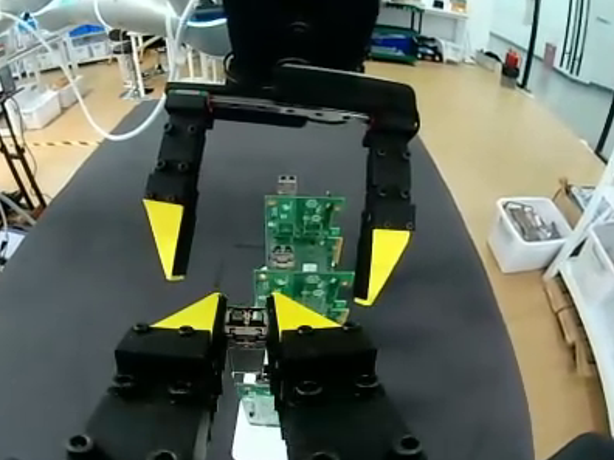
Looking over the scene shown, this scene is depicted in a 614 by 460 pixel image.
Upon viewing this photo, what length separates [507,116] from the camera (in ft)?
8.212

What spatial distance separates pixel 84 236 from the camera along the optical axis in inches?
15.93

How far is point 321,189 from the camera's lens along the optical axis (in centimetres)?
50.3

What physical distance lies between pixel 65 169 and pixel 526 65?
4.967 m

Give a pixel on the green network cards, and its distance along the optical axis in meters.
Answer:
[303,223], 0.273 meters

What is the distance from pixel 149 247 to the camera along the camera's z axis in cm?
40.4

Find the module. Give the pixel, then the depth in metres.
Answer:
[247, 321], 0.113 metres

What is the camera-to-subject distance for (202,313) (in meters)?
0.100

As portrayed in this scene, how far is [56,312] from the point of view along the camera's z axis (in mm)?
308

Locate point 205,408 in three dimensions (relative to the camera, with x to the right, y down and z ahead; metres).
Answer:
(-0.022, 0.043, 0.067)

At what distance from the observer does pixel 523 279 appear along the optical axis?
1.272 metres

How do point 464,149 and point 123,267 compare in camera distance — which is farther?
point 464,149

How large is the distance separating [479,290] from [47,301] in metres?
0.540

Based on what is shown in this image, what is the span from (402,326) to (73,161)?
2.314 m

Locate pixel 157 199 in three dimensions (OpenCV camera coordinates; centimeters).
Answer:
(-7.1, -1.3, 14.4)

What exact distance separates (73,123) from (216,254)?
2836 millimetres

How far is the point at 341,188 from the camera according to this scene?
50.7 centimetres

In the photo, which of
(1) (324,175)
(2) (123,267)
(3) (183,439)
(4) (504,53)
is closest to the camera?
(3) (183,439)

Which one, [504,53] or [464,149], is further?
[504,53]
